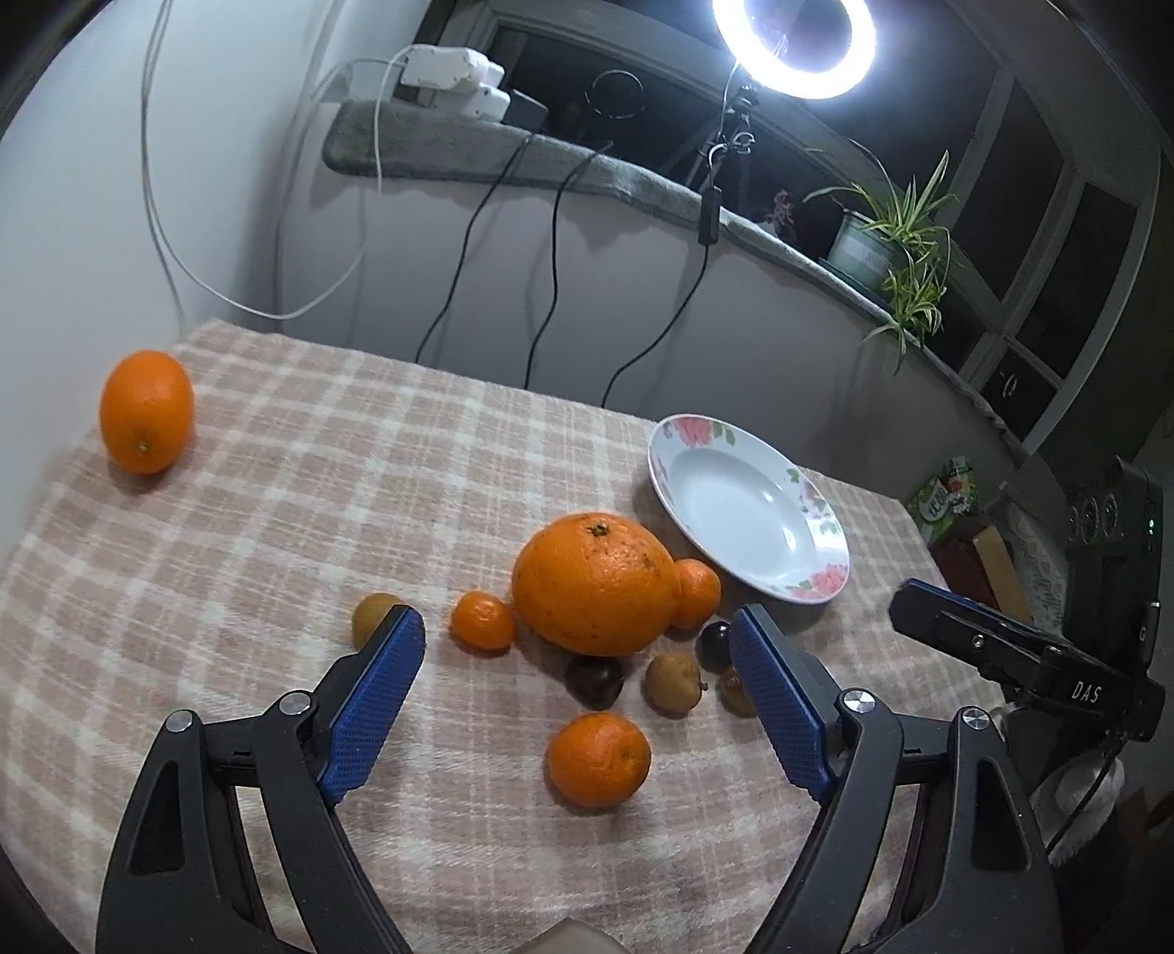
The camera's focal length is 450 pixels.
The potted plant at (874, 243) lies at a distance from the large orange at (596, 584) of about 66 centimeters.
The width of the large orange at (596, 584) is 7 centimeters.
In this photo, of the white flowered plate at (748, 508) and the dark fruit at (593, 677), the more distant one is the white flowered plate.
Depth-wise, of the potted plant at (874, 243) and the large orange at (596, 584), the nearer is the large orange.
